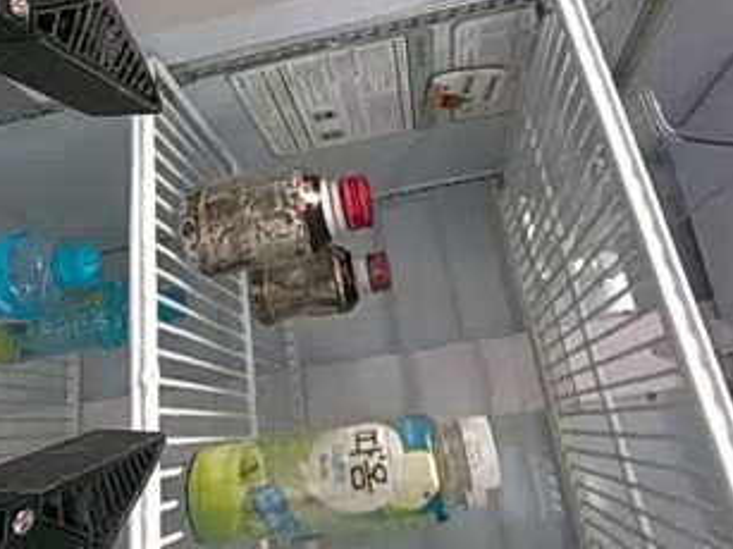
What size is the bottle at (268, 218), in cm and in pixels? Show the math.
Actual size ≈ 12.8 cm
Edges: (182, 233), (370, 201)
Apparent size = √((370 − 182)² + (233 − 201)²) = 191 px
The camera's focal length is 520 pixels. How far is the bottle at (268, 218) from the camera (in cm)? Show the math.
Depth = focal length × actual size ÷ apparent size = 520 × 12.8 ÷ 191 = 34.8 cm
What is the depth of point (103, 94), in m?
0.15
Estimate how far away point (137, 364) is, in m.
0.28
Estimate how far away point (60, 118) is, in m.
0.42
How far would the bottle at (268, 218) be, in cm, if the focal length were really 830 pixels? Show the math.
Depth = focal length × actual size ÷ apparent size = 830 × 12.8 ÷ 191 = 55.6 cm
